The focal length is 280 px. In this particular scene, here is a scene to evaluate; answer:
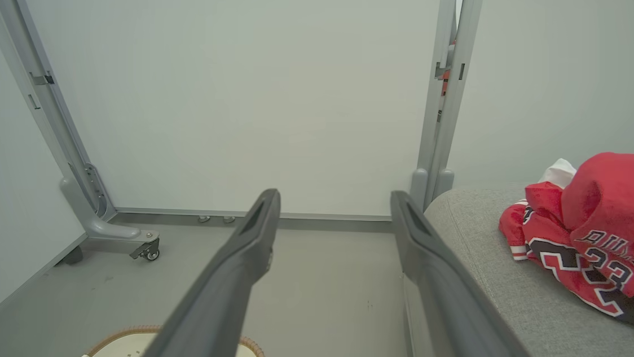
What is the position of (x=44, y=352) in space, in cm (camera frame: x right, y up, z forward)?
(-56.5, -35.9, 55.4)

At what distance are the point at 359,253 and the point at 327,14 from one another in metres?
0.583

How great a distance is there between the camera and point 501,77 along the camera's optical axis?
0.574m

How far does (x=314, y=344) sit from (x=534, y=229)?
45.9 cm

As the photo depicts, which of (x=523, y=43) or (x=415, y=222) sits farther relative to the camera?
(x=523, y=43)

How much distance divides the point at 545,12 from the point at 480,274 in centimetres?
54.9

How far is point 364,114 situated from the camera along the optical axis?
64.9cm

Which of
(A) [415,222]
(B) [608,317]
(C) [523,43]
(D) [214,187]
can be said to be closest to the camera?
(A) [415,222]

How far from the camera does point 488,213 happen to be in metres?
0.362

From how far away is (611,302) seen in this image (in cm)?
21.0

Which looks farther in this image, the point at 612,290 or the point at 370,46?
the point at 370,46

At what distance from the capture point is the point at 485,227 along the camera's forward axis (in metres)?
0.344

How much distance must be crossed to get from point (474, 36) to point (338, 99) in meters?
0.308

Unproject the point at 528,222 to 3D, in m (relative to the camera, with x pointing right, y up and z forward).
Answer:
(0.213, -0.045, 0.269)

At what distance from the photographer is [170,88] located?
2.185 feet

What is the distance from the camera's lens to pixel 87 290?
690 millimetres

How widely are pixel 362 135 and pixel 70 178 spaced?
74.4 centimetres

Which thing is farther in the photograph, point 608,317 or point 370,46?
point 370,46

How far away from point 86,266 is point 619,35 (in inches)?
54.19

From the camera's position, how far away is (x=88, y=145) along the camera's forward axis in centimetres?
76.7

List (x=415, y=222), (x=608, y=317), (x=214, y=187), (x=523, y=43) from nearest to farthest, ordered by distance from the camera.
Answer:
(x=415, y=222) < (x=608, y=317) < (x=523, y=43) < (x=214, y=187)

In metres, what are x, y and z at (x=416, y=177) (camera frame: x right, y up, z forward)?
(0.255, 0.003, 0.699)

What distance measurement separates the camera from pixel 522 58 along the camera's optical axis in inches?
21.62
